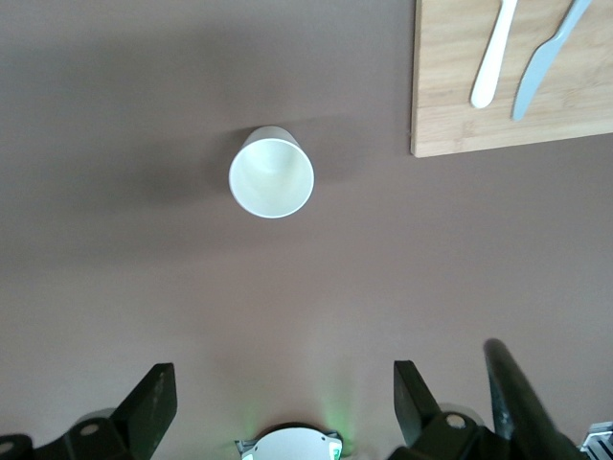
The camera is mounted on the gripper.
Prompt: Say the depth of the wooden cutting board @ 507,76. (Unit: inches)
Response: Approximately 14.6 inches.

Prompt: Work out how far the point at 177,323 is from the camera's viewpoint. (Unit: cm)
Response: That's 51.1 centimeters.

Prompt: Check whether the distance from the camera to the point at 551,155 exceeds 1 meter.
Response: No

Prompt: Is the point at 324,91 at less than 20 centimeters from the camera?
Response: No

